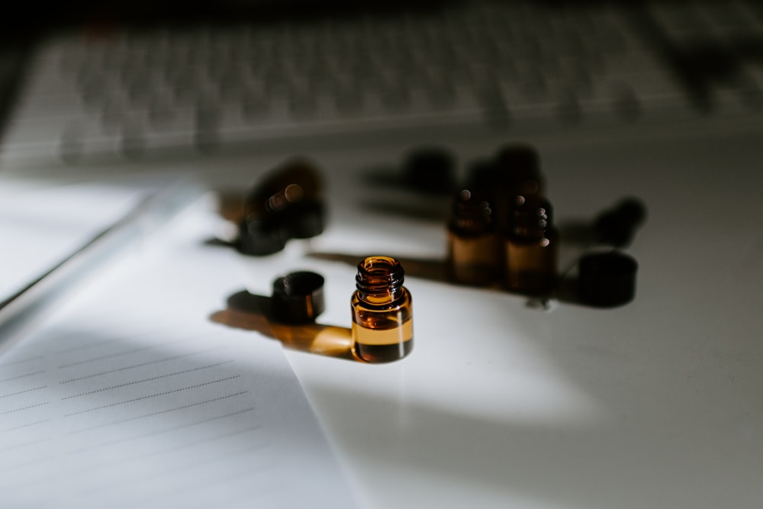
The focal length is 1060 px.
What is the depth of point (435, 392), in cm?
25.2
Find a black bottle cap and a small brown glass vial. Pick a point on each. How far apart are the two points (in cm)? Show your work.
Black bottle cap: pixel (606, 278), depth ≈ 27.9 cm
Small brown glass vial: pixel (381, 311), depth ≈ 26.2 cm
Offset in the image plane ≈ 6.0 cm
Depth offset = 27.9 - 26.2 = 1.7 cm
Distance = sqrt(offset in the image plane^2 + depth offset^2) = sqrt(6.0^2 + 1.7^2) = 6.2 cm
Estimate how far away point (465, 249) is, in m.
0.296
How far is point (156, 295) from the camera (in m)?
0.297
